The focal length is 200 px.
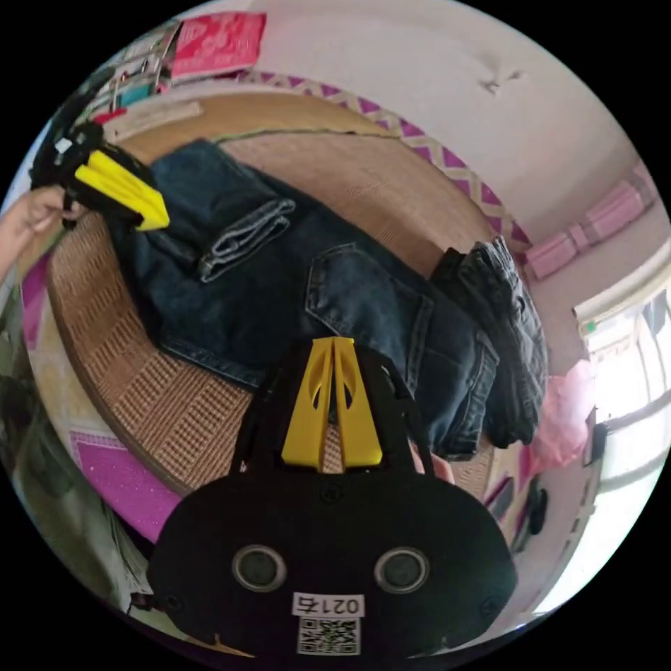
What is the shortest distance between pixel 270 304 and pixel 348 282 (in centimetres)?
11.7

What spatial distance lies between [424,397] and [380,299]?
0.516 feet

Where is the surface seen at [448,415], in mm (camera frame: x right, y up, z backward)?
(157, -110, -239)

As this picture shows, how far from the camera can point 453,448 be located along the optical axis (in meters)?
0.247

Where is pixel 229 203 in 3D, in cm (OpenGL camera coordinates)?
(-17.4, 21.7, -26.2)

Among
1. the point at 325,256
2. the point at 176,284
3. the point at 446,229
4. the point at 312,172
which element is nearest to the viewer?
the point at 176,284

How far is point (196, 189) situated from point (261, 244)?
0.609 ft

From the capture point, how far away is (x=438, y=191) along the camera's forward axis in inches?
31.96

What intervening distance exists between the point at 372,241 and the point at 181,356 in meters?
0.344

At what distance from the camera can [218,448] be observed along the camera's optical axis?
0.182 m

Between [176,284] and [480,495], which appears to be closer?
[176,284]

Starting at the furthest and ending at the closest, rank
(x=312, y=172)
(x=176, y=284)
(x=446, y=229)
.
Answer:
(x=446, y=229) → (x=312, y=172) → (x=176, y=284)

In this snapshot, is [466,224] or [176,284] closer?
[176,284]

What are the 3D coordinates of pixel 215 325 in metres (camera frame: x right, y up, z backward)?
(-0.132, 0.012, -0.198)

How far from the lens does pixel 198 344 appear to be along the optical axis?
0.601ft

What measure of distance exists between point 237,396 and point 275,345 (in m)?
0.075

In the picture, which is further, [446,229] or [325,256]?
[446,229]

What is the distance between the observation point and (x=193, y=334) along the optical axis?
183 mm

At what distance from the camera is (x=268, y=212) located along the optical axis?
26.5cm

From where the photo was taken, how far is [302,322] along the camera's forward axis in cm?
24.2

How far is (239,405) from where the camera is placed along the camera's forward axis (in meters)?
0.206

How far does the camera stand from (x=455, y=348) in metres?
0.283

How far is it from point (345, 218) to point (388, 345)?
0.926 ft
